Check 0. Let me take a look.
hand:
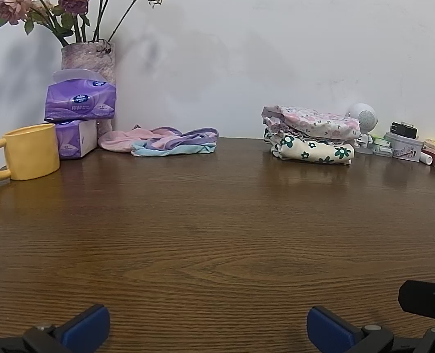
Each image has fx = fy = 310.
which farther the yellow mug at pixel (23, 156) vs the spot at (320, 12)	the spot at (320, 12)
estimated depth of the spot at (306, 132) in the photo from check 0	21.3 inches
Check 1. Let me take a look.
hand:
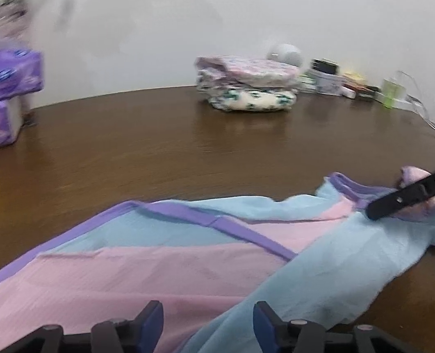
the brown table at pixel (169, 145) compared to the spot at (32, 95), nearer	the brown table at pixel (169, 145)
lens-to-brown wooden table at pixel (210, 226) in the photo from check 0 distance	11.0 inches
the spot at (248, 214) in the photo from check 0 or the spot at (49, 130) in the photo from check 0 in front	the spot at (248, 214) in the photo from check 0
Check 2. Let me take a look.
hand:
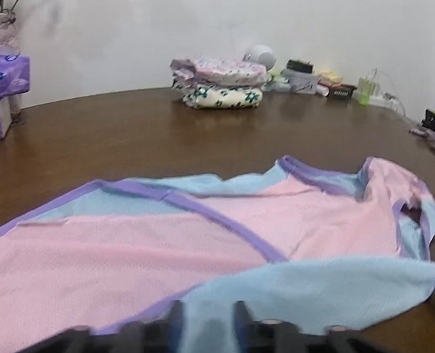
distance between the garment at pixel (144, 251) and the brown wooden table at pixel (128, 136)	10.3 inches
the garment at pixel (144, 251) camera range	9.2 inches
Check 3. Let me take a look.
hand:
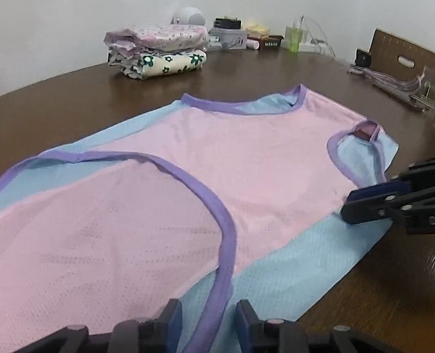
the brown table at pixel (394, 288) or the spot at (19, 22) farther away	the spot at (19, 22)
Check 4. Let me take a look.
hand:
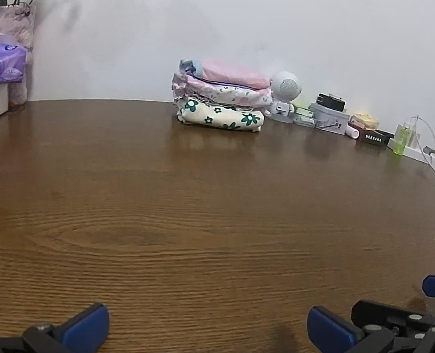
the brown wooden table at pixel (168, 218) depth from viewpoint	9.9 inches
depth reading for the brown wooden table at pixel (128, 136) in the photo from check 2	17.7 inches
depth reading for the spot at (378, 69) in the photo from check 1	39.3 inches
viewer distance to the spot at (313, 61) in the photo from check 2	38.0 inches
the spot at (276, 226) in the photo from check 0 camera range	11.4 inches
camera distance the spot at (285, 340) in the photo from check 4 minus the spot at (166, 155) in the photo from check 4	-9.3 inches
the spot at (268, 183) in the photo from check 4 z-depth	14.4 inches
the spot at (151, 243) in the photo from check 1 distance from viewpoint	9.2 inches
